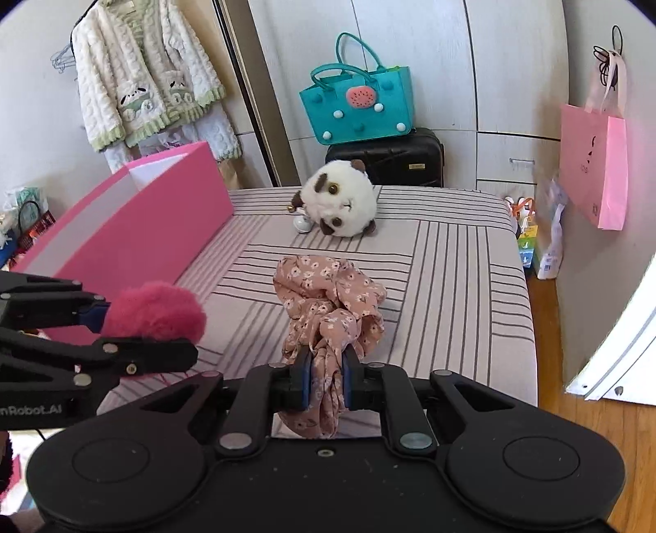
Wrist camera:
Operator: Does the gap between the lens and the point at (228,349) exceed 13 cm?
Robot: yes
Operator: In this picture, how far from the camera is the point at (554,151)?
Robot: Approximately 78.1 cm.
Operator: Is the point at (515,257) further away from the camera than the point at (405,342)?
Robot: yes
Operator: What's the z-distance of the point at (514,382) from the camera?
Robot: Close to 16.6 cm.
